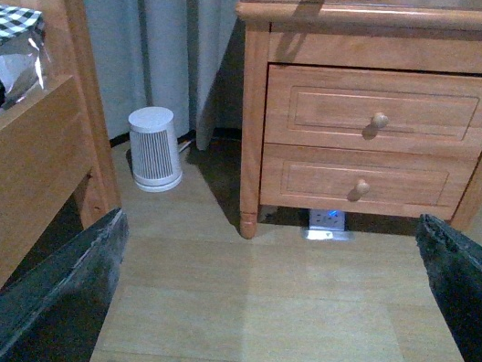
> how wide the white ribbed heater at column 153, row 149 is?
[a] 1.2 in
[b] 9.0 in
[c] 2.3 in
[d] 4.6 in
d
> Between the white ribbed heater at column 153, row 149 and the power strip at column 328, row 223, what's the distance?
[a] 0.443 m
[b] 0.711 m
a
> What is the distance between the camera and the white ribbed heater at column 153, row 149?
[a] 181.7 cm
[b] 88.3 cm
b
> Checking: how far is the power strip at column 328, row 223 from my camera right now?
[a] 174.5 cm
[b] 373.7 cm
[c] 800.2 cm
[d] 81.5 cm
d
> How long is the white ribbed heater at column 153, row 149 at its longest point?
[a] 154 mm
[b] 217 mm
b
